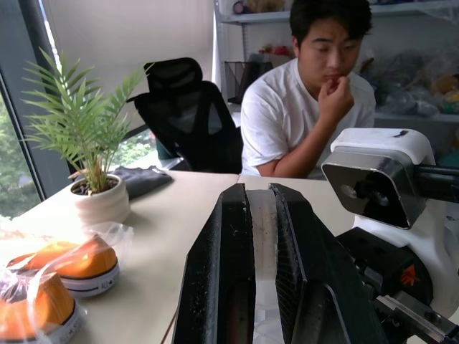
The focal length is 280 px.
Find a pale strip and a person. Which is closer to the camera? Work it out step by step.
Pale strip: pixel (262, 236), depth ≈ 8.4 cm
Person: pixel (315, 94), depth ≈ 83.3 cm
Comparison: 8.4 < 83.3
Closer: pale strip
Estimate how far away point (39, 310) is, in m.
0.277
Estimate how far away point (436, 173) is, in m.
0.117
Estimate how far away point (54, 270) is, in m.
0.304
